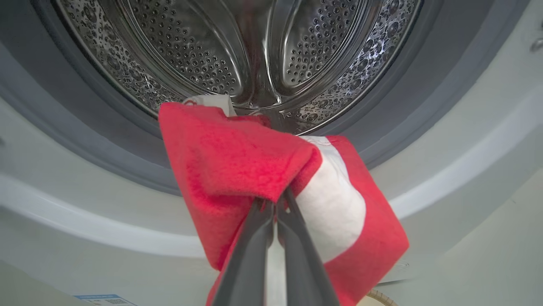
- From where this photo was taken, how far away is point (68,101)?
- It's about 140 millimeters away.
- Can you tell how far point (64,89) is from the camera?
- Estimated at 140 millimeters.
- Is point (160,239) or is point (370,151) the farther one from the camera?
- Point (160,239), I'd say.
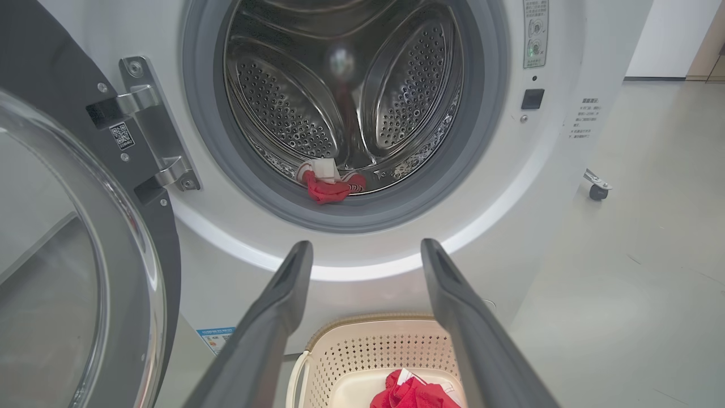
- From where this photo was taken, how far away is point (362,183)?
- It's about 376 millimeters away.
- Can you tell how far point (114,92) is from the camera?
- Estimated at 217 millimeters.
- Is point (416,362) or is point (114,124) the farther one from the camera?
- Point (416,362), I'd say.
